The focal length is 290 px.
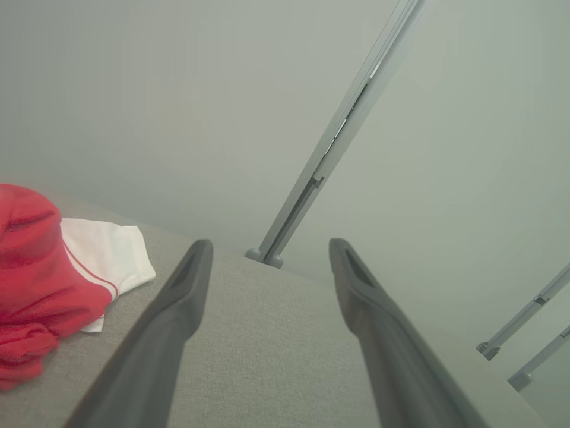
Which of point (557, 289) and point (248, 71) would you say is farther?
point (557, 289)

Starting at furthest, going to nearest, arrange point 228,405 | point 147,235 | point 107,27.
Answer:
point 107,27 > point 147,235 > point 228,405

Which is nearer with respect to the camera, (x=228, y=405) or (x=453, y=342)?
(x=228, y=405)

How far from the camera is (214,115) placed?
64.7cm

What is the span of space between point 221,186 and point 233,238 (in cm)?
14.8

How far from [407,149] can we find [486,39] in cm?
29.4

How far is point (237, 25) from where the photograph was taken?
1.926 ft

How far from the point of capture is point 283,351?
31.9 cm

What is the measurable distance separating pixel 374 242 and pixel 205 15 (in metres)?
0.693

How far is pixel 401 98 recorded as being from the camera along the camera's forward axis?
709 millimetres

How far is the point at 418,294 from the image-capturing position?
0.969 m

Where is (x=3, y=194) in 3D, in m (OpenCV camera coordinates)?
(-0.196, -0.014, 0.191)

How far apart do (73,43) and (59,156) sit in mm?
233

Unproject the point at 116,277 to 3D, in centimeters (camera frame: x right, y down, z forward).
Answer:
(-16.5, 6.2, 27.5)

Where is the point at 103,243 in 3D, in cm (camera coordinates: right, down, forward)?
(-19.2, 3.1, 29.8)

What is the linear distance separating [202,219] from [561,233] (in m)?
1.151

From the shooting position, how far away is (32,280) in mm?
183

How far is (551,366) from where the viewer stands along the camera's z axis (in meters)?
0.974

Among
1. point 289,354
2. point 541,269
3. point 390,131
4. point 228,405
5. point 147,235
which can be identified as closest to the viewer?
point 228,405

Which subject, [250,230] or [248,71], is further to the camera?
[250,230]

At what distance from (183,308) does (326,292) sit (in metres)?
0.462

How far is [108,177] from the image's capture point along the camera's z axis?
2.158ft

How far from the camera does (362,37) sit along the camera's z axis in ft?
2.094
